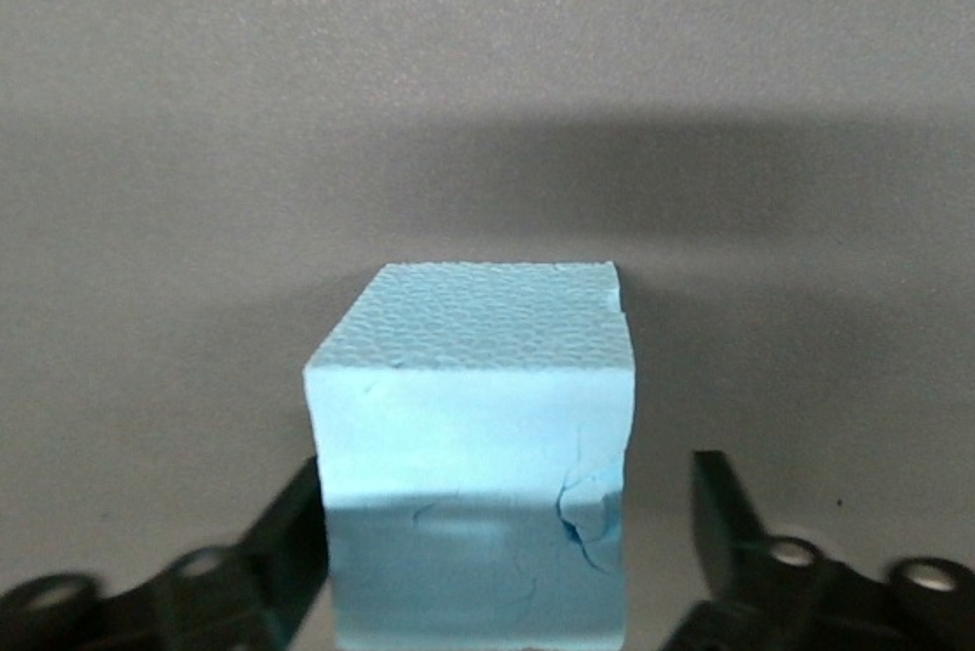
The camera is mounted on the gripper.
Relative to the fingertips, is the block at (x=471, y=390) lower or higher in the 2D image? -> higher
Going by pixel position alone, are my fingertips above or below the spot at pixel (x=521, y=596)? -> above
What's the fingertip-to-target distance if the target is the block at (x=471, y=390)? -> 65mm
